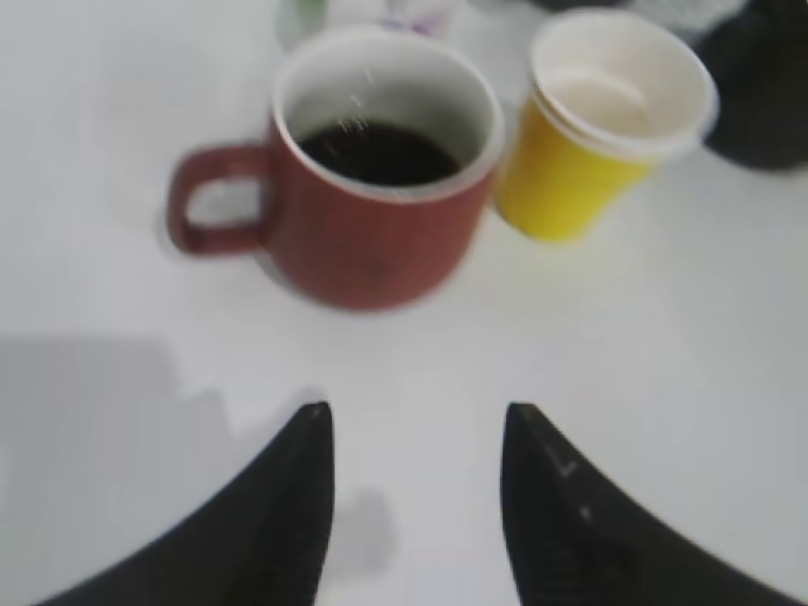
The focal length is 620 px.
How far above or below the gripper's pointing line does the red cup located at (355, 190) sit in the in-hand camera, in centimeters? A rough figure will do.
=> up by 3 cm
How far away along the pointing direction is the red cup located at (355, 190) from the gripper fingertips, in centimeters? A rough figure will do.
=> 8 cm
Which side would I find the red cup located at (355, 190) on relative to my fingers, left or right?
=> left
